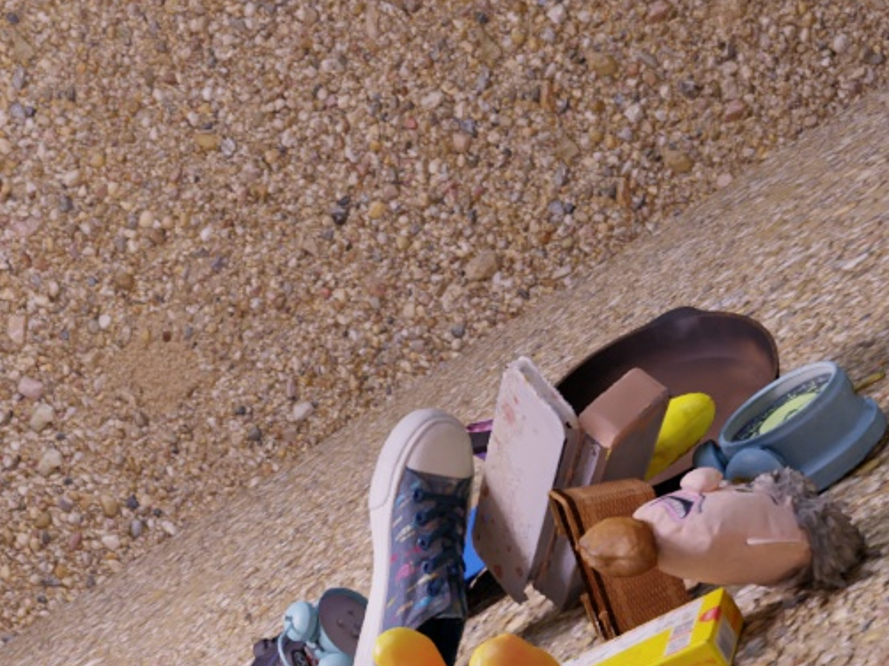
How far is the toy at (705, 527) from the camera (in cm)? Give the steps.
Opposite edges: (582, 536), (865, 545)
True size: about 17.2 cm
Apparent size = sqrt((865 - 582)^2 + (545 - 536)^2) = 283 px
Focal length: about 1620 px
Distance = focal length * true size / apparent size = 1620 * 17.2 / 283 = 98.5 cm
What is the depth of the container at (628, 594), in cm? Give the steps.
Opposite edges: (594, 484), (643, 624)
True size: about 9.8 cm
Apparent size = sqrt((643 - 594)^2 + (624 - 484)^2) = 148 px
Distance = focal length * true size / apparent size = 1620 * 9.8 / 148 = 107.3 cm
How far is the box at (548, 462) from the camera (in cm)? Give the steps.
Opposite edges: (626, 371), (569, 602)
True size: about 17.2 cm
Apparent size = sqrt((626 - 569)^2 + (602 - 371)^2) = 238 px
Distance = focal length * true size / apparent size = 1620 * 17.2 / 238 = 117.1 cm
